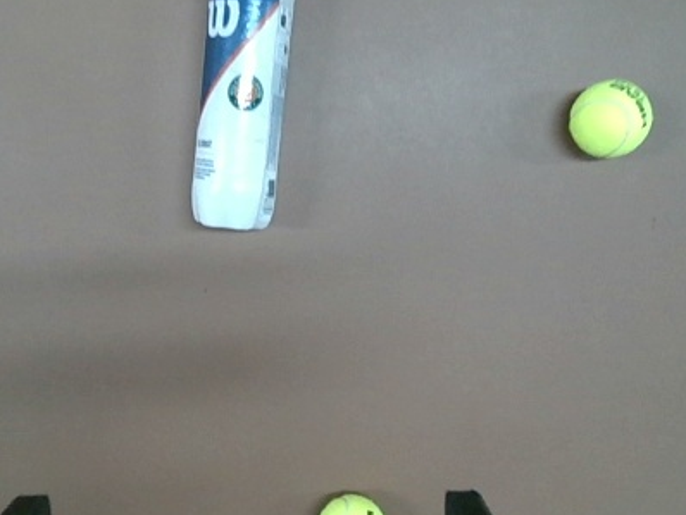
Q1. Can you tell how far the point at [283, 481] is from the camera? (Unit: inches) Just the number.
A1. 26.6

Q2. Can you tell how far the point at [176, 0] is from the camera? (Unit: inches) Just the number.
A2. 23.7

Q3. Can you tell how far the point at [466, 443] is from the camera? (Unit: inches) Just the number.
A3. 26.7

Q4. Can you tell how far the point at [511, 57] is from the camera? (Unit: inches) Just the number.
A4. 24.6

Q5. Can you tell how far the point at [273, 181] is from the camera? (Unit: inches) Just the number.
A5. 23.0

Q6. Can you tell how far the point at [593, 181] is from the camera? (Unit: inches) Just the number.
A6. 25.4

